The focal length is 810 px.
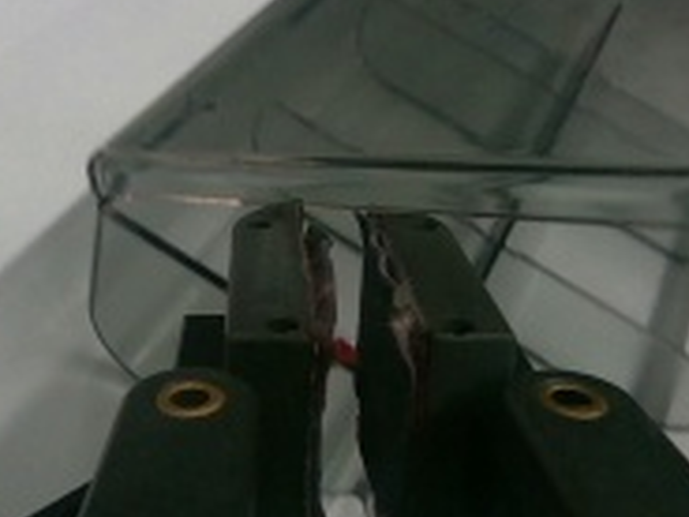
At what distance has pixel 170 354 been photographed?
159 mm

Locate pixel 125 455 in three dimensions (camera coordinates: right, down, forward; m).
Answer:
(-0.018, 0.016, 0.064)

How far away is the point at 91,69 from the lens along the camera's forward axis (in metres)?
0.200

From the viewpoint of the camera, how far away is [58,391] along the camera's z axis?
0.488 ft

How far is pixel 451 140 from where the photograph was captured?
0.724 feet

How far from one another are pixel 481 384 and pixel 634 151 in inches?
7.09

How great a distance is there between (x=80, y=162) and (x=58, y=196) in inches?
0.45

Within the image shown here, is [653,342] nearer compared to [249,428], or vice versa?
[249,428]

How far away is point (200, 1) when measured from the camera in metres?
0.230

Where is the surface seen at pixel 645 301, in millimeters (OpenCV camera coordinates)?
(74, 11, 211)

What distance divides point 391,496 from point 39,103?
0.466ft

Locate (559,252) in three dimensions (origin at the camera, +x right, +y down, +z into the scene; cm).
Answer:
(5.3, -0.1, 21.2)

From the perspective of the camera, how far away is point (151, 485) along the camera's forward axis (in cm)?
6.1

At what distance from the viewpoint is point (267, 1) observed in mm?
239

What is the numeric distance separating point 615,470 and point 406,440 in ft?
0.071

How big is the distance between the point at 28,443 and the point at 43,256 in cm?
4.2

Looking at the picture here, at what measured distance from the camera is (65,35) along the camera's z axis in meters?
0.205

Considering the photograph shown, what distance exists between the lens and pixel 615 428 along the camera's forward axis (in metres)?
0.072

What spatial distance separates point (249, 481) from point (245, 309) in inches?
0.93
